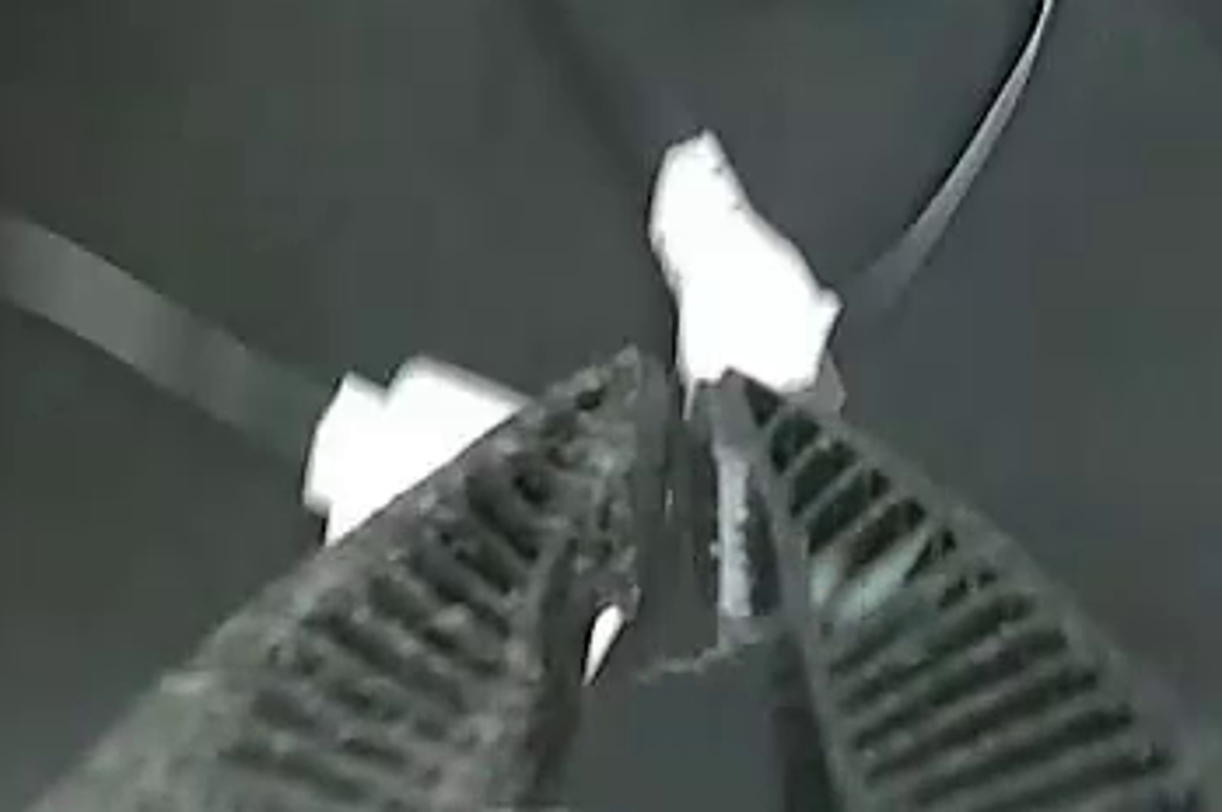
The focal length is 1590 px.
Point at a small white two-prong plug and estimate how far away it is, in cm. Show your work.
Pixel: (740, 274)
Edge pixels: (666, 282), (799, 252)
Apparent span = sqrt((799 - 666)^2 + (282 - 252)^2) = 136 px
True span: about 2.6 cm
Depth = focal length * true span / apparent span = 1590 * 2.6 / 136 = 30.4 cm
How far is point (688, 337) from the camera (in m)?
0.292
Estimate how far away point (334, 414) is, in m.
0.276
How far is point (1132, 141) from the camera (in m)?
0.318
